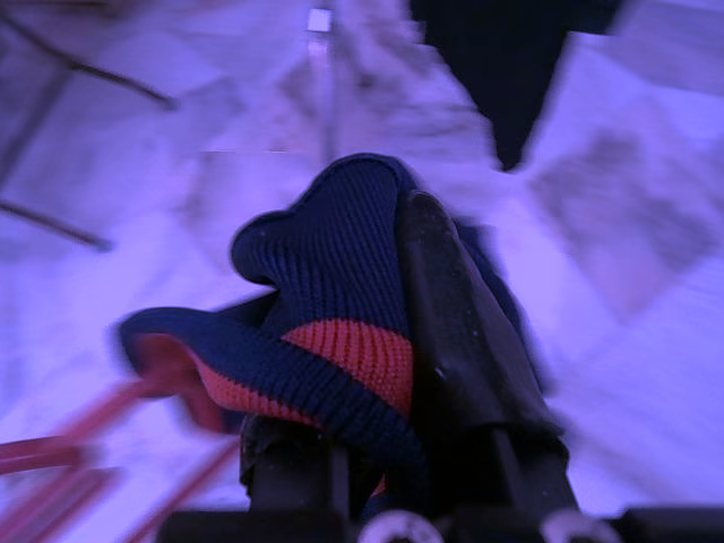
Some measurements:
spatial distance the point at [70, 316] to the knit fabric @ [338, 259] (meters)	1.064
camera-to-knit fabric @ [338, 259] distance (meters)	0.065
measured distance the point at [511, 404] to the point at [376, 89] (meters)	1.082
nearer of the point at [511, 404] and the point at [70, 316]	point at [511, 404]
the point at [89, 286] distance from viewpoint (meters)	0.955
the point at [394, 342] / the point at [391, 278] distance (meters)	0.009
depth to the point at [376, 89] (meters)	1.068
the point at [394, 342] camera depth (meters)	0.063
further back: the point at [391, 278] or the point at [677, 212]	point at [677, 212]
